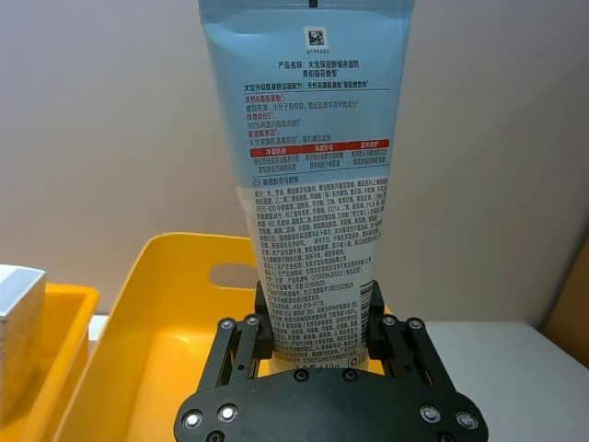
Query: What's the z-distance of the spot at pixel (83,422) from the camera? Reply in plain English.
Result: From where the picture was taken, the spot at pixel (83,422) is about 18.6 centimeters away.
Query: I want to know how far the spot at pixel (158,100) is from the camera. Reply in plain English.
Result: The range from the camera to the spot at pixel (158,100) is 34.4 centimeters.
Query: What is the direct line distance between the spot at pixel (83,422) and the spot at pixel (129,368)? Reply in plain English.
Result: Going straight from the spot at pixel (83,422) to the spot at pixel (129,368) covers 9.9 centimeters.
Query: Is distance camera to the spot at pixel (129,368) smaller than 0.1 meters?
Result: no
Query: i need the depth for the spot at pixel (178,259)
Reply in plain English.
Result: From where the picture was taken, the spot at pixel (178,259) is about 36.7 centimeters away.
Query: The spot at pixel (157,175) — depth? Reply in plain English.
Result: The estimated depth of the spot at pixel (157,175) from the camera is 36.9 centimeters.
